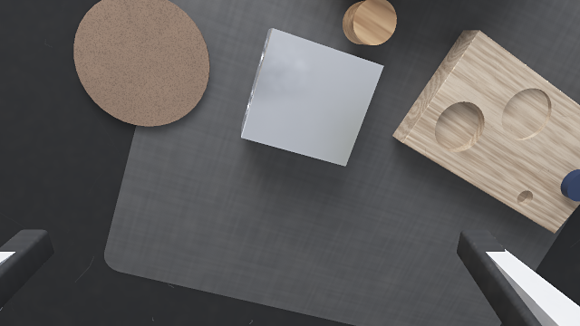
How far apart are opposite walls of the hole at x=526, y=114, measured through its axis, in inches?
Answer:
1.6
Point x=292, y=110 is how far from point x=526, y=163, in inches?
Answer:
7.7
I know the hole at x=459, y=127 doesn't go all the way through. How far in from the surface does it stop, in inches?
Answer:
0.3
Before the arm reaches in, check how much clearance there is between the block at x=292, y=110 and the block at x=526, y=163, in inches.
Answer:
1.6
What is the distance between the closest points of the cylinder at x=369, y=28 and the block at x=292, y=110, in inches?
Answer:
0.4
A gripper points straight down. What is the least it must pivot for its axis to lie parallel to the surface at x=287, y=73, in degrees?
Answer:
90
